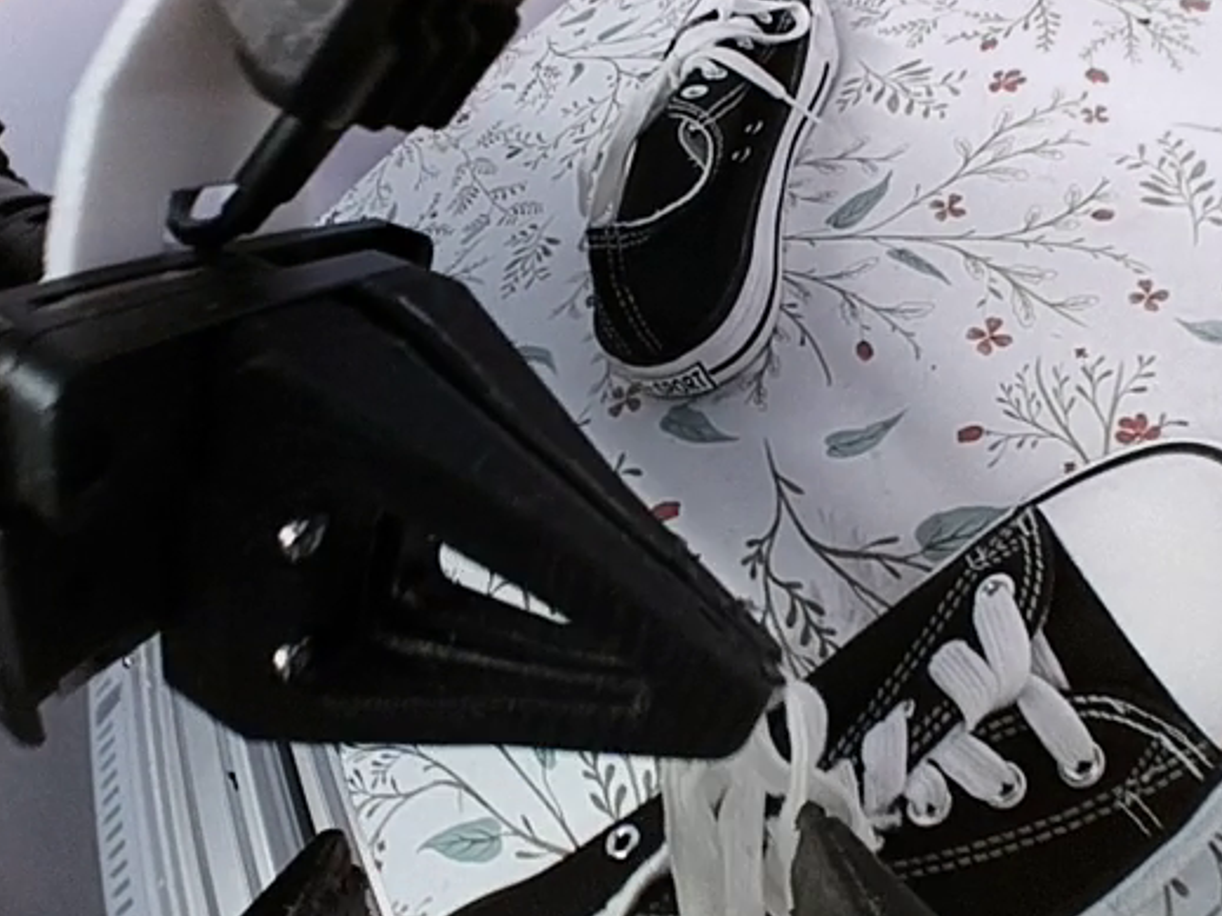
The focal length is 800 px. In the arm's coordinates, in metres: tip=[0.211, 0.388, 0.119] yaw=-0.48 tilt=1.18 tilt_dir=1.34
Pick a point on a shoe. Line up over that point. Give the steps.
Shoe: at (693, 163)
Where the gripper would land: (711, 890)
Gap right in the image ≈ 0.016 m, after correcting for the viewing angle (in raw pixels, the point is left of the landing spot)
Gap up in the image ≈ 0.233 m
Image right, in the arm's axes = (cos(yaw), sin(yaw)) = (cos(-0.48), sin(-0.48)) = (0.887, -0.462)
Image up, in the arm's axes = (-sin(yaw), cos(yaw)) = (0.462, 0.887)
Move = gap right × image right + gap up × image up = 0.016 × (0.887, -0.462) + 0.233 × (0.462, 0.887) = (0.122, 0.199) m
New position = tip + move = (0.211, 0.388) + (0.122, 0.199) = (0.333, 0.587) m
Length of the move = √(0.122² + 0.199²) = 0.233 m
Lined up to begin with (within 0.02 m)? 0.233 ≥ 0.02, so no
